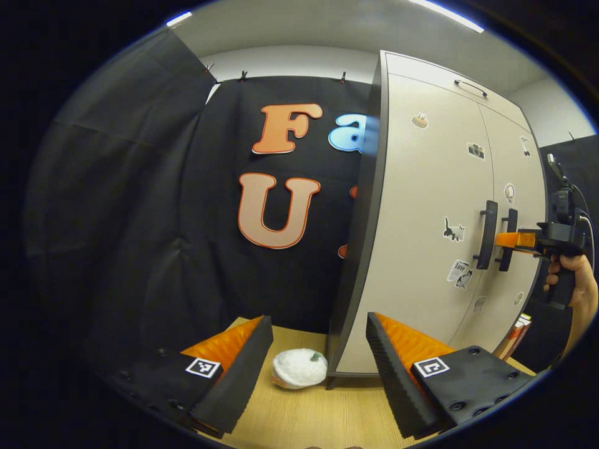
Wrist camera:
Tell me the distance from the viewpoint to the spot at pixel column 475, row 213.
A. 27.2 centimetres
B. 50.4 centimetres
A.

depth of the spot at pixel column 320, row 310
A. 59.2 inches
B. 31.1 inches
B.

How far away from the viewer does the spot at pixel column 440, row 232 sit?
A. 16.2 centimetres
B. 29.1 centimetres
B.

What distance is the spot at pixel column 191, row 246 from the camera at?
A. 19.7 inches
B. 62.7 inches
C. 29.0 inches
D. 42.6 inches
C.

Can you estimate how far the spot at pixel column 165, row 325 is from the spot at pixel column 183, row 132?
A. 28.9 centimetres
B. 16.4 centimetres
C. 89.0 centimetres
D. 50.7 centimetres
C.

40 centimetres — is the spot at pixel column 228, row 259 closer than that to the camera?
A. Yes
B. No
B.

